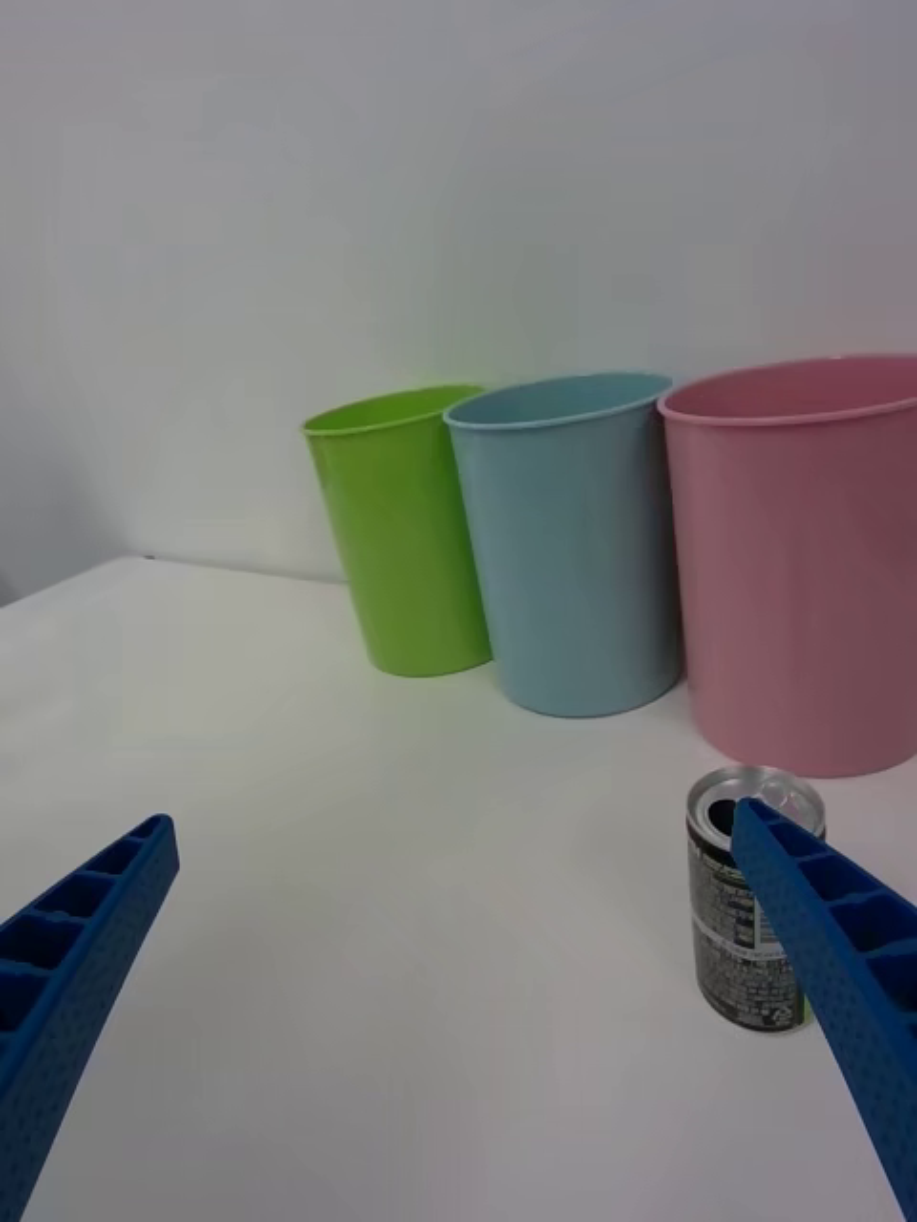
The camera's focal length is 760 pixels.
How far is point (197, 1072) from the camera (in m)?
0.349
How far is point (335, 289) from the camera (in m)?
0.704
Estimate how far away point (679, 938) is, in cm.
36.7
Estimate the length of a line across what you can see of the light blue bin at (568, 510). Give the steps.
Physical size ≈ 26.3 cm
Edge pixels: (556, 379), (571, 714)
Size in pixels = √((571 - 556)² + (714 - 379)²) = 335 px
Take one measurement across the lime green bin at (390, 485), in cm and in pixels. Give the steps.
Physical size ≈ 25.8 cm
Edge pixels: (391, 394), (402, 674)
Size in pixels = √((402 - 391)² + (674 - 394)²) = 280 px
